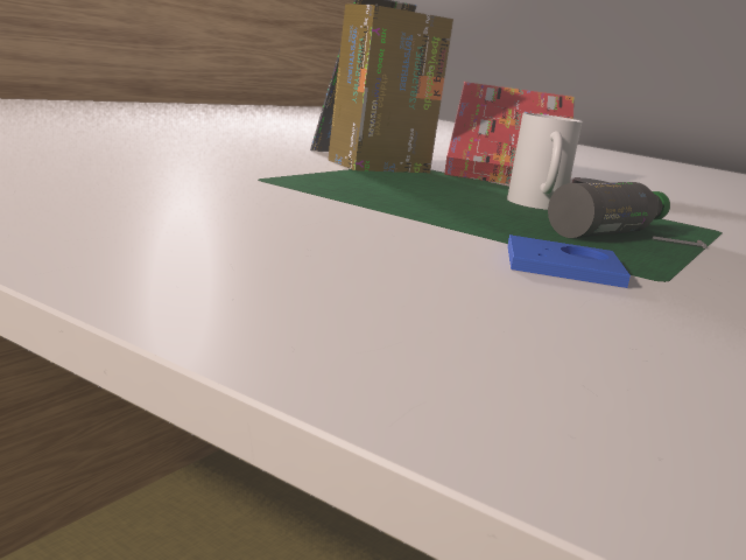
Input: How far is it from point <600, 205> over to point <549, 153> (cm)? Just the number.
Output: 15.4
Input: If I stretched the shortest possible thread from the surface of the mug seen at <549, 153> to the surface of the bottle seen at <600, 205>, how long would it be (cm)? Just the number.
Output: 5.1
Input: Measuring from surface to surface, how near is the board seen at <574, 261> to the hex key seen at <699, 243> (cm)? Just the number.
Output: 14.3
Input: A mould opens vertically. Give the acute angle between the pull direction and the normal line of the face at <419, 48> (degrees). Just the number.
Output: 90
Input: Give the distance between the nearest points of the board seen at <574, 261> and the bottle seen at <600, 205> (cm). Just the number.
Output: 6.2
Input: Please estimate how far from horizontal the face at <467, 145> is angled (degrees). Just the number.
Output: 28
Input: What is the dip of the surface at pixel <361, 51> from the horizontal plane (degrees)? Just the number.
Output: 90
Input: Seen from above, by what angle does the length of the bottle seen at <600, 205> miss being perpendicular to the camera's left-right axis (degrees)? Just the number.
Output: 47
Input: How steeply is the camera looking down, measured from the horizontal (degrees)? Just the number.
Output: 17
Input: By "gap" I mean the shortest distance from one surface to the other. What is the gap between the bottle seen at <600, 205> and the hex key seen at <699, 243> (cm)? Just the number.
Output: 1.4
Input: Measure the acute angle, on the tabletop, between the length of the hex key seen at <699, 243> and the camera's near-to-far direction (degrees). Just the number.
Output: 86
